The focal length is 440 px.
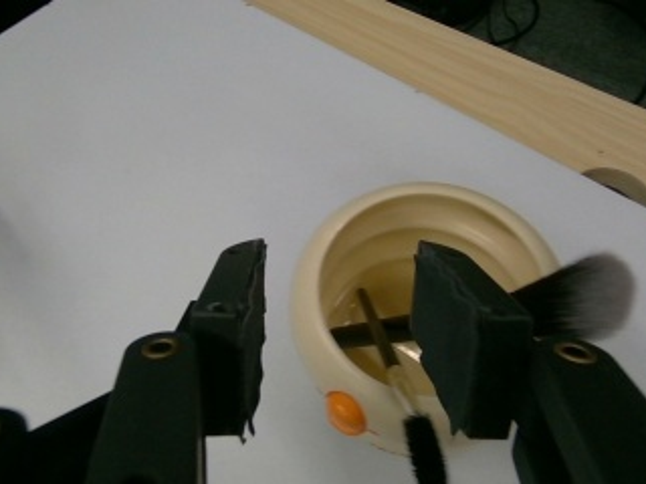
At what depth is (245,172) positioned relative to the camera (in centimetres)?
31.8

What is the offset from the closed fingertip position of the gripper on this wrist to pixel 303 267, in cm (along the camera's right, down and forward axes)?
(-0.9, 0.3, 5.7)

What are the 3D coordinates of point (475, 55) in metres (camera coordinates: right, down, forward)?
(0.131, -0.161, 0.385)

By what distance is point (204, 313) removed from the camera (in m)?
0.071

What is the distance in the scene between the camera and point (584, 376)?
65 mm

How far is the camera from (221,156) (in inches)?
12.92

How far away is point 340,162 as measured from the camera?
12.18 inches

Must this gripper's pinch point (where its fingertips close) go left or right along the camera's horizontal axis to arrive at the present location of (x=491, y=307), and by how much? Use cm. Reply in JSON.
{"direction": "right", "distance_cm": 2.6}

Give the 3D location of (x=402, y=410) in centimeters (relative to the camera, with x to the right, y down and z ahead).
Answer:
(2.5, 5.4, 14.3)

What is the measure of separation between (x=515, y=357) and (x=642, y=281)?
0.767ft

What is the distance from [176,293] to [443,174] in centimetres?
19.2

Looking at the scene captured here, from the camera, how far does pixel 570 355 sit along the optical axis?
0.069 m

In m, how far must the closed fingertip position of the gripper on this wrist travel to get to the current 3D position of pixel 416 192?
0.080

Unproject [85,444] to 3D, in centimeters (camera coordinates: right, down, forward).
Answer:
(-3.4, 2.9, 6.1)

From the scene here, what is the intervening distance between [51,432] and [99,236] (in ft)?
0.916

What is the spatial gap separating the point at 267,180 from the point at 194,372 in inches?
10.10

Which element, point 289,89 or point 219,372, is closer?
point 219,372

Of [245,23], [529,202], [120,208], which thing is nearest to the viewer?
[529,202]

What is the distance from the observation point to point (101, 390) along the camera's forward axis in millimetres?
253

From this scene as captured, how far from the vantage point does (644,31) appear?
4.358 ft

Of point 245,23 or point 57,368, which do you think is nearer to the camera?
point 57,368

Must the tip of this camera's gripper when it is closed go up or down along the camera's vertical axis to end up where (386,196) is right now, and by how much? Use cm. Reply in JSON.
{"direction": "up", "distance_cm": 2.5}

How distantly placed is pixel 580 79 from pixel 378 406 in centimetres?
142.7

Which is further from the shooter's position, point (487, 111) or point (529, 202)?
point (487, 111)

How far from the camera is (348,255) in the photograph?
0.624 ft

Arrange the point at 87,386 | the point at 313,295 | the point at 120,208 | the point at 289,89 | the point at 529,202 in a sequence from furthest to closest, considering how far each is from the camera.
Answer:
1. the point at 289,89
2. the point at 120,208
3. the point at 529,202
4. the point at 87,386
5. the point at 313,295

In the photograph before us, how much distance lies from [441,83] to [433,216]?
22.4cm
